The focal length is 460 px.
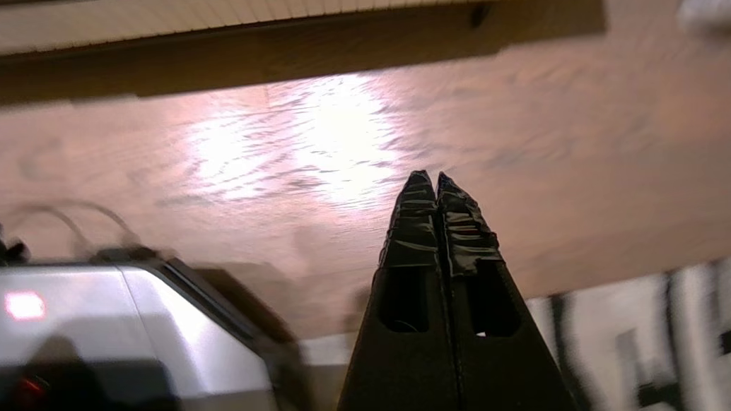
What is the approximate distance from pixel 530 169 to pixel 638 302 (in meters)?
0.279

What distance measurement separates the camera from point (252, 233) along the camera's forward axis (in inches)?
28.21

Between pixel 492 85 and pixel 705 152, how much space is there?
1.208ft

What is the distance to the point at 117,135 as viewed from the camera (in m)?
0.717

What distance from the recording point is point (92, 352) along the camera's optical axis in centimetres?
48.1

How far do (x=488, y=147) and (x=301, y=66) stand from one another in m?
0.322

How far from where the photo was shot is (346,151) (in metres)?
0.721

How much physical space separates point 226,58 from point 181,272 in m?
0.370

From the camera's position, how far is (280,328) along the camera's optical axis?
0.717 meters

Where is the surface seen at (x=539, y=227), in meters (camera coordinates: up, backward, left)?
(-0.035, -0.714, -0.278)

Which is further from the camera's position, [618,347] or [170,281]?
[618,347]

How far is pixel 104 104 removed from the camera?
28.22 inches

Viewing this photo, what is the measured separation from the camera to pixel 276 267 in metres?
0.715

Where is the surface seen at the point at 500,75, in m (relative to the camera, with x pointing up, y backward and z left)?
(0.210, -0.722, -0.216)

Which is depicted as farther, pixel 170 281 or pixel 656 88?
pixel 656 88

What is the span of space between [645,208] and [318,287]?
54.1 cm

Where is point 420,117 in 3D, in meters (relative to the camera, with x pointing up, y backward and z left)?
(0.140, -0.722, -0.089)

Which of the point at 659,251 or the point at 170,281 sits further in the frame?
the point at 659,251

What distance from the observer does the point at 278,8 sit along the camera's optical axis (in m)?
0.545

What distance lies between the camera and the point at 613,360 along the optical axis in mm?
706

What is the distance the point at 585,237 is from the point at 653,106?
242 millimetres
